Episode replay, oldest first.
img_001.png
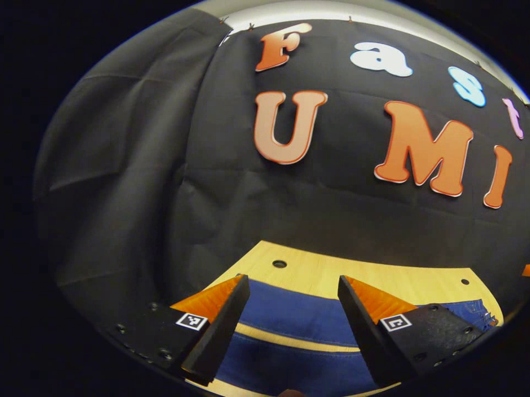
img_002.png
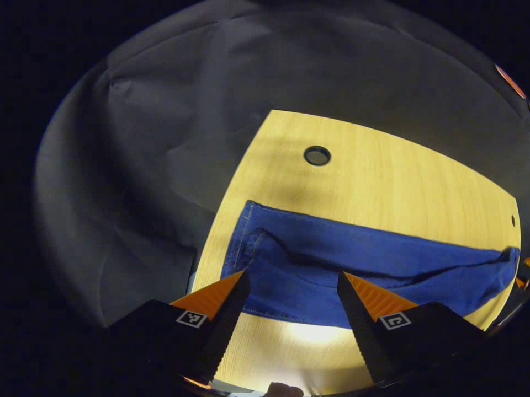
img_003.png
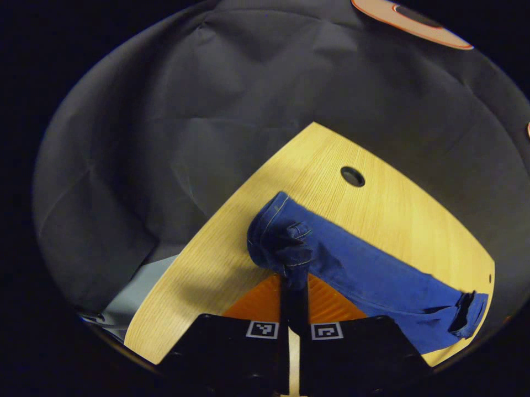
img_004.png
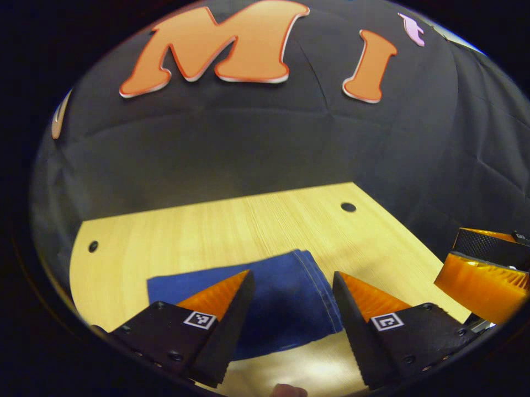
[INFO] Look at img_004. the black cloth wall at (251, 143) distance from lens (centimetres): 44.5
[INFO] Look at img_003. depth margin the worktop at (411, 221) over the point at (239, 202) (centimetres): 4.6
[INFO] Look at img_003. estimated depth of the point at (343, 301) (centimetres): 8.4
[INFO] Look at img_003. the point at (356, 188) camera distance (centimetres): 28.8
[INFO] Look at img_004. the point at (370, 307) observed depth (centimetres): 7.5
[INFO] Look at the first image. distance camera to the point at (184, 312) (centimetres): 7.6
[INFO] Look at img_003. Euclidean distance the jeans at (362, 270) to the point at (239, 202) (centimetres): 18.6
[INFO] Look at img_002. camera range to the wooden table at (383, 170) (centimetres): 32.5
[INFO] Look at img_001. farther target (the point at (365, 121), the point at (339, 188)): point at (339, 188)
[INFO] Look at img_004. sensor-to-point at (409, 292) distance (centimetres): 28.9
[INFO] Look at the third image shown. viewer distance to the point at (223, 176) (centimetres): 52.8
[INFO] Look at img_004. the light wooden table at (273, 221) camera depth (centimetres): 52.4
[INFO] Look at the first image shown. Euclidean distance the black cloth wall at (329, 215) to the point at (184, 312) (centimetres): 63.6
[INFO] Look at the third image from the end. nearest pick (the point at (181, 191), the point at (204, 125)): point at (204, 125)
